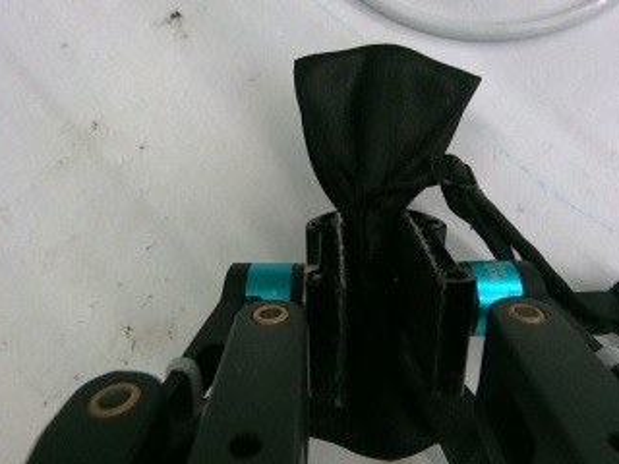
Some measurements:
more distant of the spot at pixel (397,252) / the spot at pixel (587,66): The spot at pixel (587,66)
the spot at pixel (91,66) distance to camera: 16 cm
the spot at pixel (111,78) camera range: 16 cm
depth to the spot at pixel (22,39): 16 cm
the spot at pixel (157,128) depth from viewpoint: 15 cm
